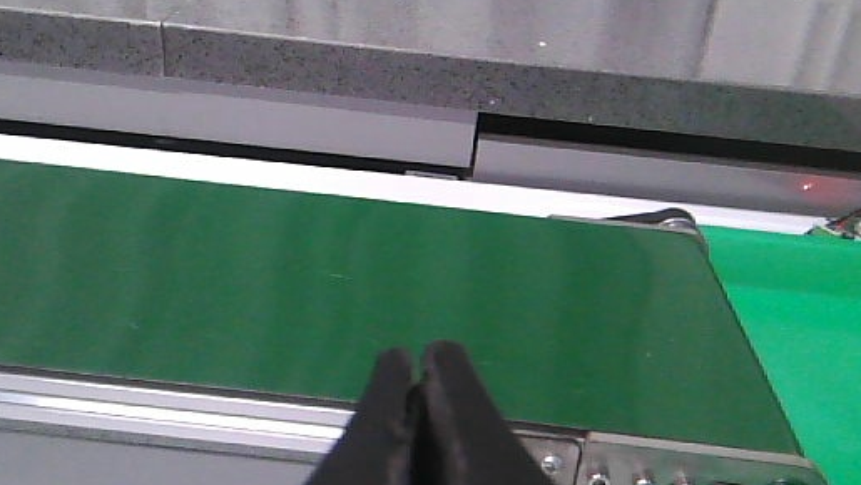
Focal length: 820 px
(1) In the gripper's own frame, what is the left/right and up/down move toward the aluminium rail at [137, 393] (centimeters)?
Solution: 9.8 cm to the left / 9.4 cm down.
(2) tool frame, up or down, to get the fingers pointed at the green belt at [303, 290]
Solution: Down.
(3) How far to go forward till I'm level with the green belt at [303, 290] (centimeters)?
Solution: 20.4 cm.
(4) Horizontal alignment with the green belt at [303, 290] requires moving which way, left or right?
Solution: Left.
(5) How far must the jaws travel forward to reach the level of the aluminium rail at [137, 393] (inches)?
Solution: 5.5 in.
